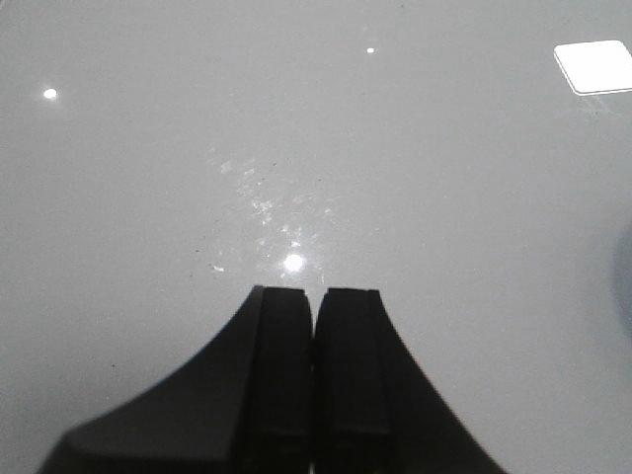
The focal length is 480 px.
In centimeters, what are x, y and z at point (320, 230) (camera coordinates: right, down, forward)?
(0.3, 1.2, 36.6)

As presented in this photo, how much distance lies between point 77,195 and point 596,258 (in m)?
0.399

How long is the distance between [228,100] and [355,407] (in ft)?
1.375

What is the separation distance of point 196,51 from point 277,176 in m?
0.198

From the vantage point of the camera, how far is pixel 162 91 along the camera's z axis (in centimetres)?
47.4

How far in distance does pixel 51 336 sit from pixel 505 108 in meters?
0.398

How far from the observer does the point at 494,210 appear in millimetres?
365

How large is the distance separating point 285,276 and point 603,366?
20.7 centimetres

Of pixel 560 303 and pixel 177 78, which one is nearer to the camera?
pixel 560 303

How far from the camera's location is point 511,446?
27.3 cm

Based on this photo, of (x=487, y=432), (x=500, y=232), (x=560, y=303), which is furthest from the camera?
(x=500, y=232)

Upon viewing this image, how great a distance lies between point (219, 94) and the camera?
0.466 meters

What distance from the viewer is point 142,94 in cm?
47.4

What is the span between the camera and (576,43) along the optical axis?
18.48 inches

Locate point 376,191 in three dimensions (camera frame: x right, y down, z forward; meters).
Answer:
(0.048, -0.019, 0.384)

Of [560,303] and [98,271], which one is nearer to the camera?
[560,303]

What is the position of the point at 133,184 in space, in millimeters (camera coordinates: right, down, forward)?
(-153, -26, 407)

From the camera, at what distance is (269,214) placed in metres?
0.378

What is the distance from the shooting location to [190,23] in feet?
1.769

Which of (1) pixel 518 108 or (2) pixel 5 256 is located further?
(1) pixel 518 108

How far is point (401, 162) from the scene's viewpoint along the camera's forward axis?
400 mm

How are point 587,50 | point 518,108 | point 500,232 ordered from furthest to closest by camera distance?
1. point 587,50
2. point 518,108
3. point 500,232

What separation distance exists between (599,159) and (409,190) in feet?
0.501
